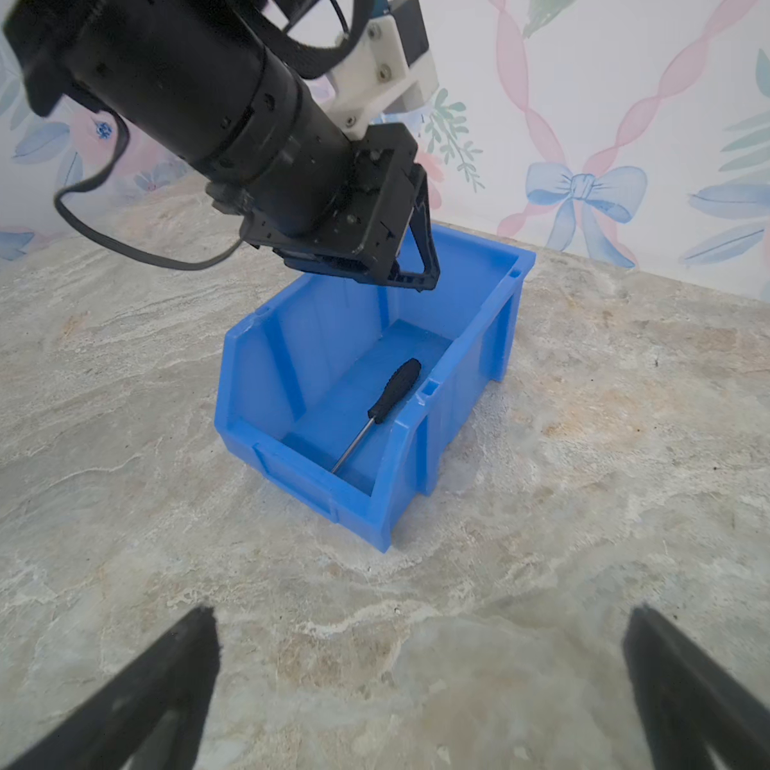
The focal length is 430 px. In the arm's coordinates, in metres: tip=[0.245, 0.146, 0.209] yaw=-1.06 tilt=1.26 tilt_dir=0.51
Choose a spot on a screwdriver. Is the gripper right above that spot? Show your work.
Screwdriver: at (405, 375)
Spot straight below the gripper: (423, 761)
Gap right in the image ≈ -0.016 m
Gap up in the image ≈ 0.261 m
Image right, in the arm's axes = (cos(yaw), sin(yaw)) = (cos(-1.06), sin(-1.06)) = (0.489, -0.872)
Image up, in the arm's axes = (-sin(yaw), cos(yaw)) = (0.872, 0.489)
Move = gap right · image right + gap up · image up = -0.016 · (0.489, -0.872) + 0.261 · (0.872, 0.489) = (0.220, 0.142) m
Goal = tip + move = (0.245, 0.146) + (0.220, 0.142) = (0.465, 0.288) m
Distance to move = √(0.220² + 0.142²) = 0.262 m
Lined up (within 0.02 m)? 0.262 ≥ 0.02, so no
